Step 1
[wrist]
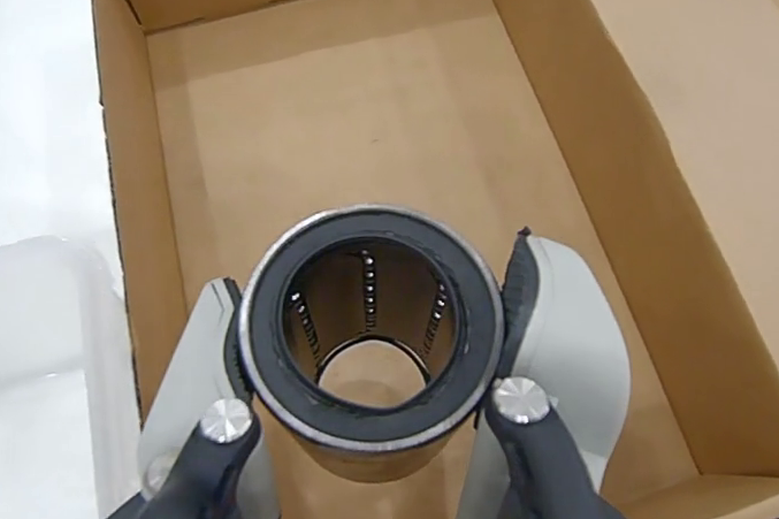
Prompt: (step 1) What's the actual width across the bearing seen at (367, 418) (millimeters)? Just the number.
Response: 52

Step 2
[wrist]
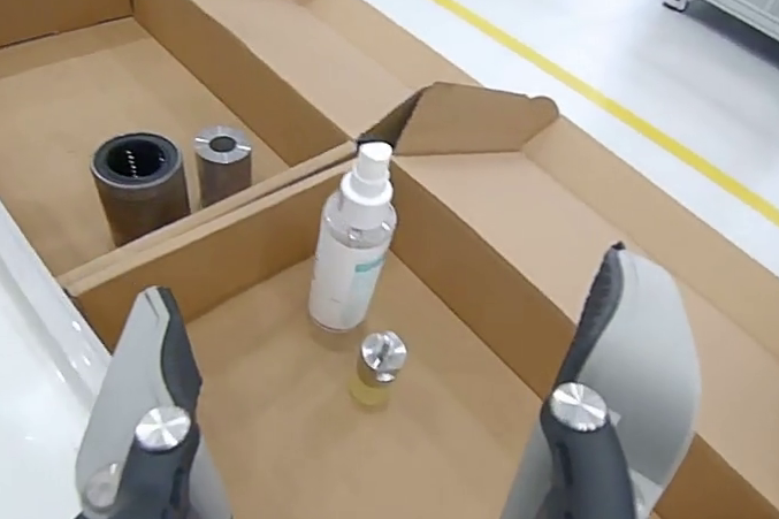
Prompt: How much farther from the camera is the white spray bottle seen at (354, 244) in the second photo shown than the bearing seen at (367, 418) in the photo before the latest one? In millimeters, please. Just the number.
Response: 190

